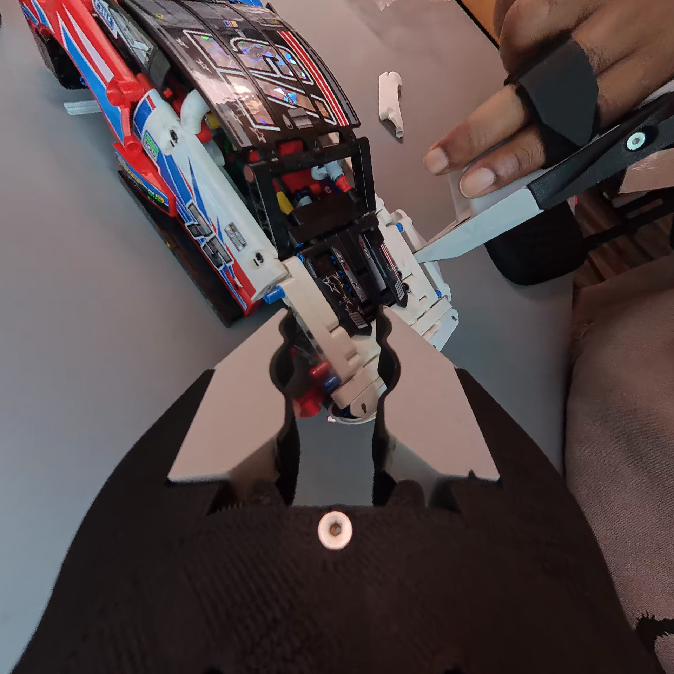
Is the spot at x=486, y=363 in front of the spot at x=185, y=415, as seen from the camera? Yes or no?

no

Is it more than 20 cm from the camera to the spot at x=443, y=20? Yes or no?

yes

Quick check: how far is the spot at x=185, y=415 from the spot at x=443, y=20? I need it in cm.

about 56.5 cm

